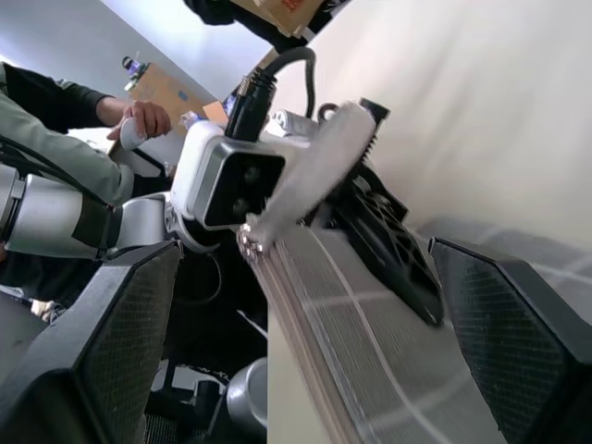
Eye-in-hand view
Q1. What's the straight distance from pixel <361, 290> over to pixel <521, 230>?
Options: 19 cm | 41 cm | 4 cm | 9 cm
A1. 9 cm

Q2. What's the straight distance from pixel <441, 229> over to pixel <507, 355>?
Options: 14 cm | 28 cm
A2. 14 cm

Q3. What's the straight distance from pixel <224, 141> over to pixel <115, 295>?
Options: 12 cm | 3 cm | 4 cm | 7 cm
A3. 12 cm

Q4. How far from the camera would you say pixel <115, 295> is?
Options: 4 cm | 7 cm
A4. 7 cm

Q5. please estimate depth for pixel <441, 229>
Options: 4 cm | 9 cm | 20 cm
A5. 20 cm

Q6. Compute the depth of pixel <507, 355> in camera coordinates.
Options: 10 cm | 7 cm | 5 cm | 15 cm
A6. 7 cm

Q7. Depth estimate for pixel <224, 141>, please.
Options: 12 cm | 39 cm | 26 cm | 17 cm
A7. 17 cm

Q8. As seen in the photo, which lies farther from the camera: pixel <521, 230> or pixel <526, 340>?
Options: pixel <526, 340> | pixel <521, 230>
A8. pixel <521, 230>

